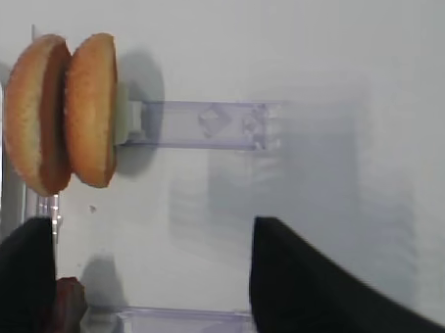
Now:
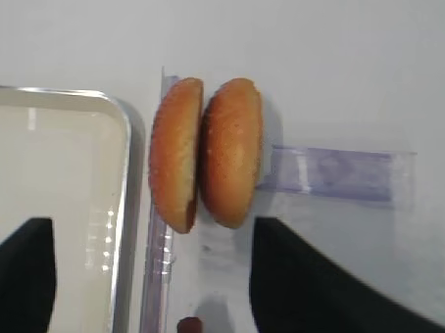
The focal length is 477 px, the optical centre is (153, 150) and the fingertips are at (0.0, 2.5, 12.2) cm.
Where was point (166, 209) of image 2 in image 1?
[21, 173]
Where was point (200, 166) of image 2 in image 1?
[60, 128]
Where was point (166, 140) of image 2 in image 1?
[12, 102]
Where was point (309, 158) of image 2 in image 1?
[188, 111]
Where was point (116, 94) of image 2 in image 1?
out of view
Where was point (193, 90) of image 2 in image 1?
[43, 48]
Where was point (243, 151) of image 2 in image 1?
[94, 109]
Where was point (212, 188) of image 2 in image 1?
[70, 149]
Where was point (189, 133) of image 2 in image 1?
[33, 94]
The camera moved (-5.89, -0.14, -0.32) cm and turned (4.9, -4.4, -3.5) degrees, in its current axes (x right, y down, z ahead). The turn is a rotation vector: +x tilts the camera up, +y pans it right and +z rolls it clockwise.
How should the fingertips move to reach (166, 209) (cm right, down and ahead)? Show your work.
In image 1: (21, 173)
Lens distortion: small
Without the rotation = (21, 173) rotated by (-4.9, 4.4, 3.5) degrees = (57, 206)
Parallax in x = 57 - 166 = -109 px
Pixels from centre = 57 - 153 = -96 px
Depth = (focal length * move right - pixels from centre * move ahead) / parallax = (477 * (-5.89) - (-96) * (-0.32)) / (-109) = (-2809.53 - 30.72) / (-109) = -2840.25 / (-109) = 26.1 cm
Right of the camera = (x - centre x) * depth / focal length = (166 - 153) * 26.1 / 477 = 0.7 cm
Down from the camera = (y - centre y) * depth / focal length = (209 - 150) * 26.1 / 477 = 3.2 cm
From the fingertips = (right, down, depth) - fingertips = (0.7, 3.2, 26.1) - (0.0, 2.5, 12.2) = (0.7, 0.7, 13.9) cm
Is that point where the fingertips would close? no
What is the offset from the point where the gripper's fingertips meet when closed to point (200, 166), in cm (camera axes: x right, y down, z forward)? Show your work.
In image 1: (60, 128)
Lens distortion: small
Without the rotation = (60, 128) rotated by (-4.9, 4.4, 3.5) degrees = (98, 164)
Parallax in x = 98 - 200 = -102 px
Pixels from centre = 98 - 153 = -55 px
Depth = (focal length * move right - pixels from centre * move ahead) / parallax = (477 * (-5.89) - (-55) * (-0.32)) / (-102) = (-2809.53 - 17.6) / (-102) = -2827.13 / (-102) = 27.7 cm
Right of the camera = (x - centre x) * depth / focal length = (200 - 153) * 27.7 / 477 = 2.7 cm
Down from the camera = (y - centre y) * depth / focal length = (166 - 150) * 27.7 / 477 = 0.9 cm
From the fingertips = (right, down, depth) - fingertips = (2.7, 0.9, 27.7) - (0.0, 2.5, 12.2) = (2.7, -1.6, 15.5) cm
Is that point where the fingertips would close? no
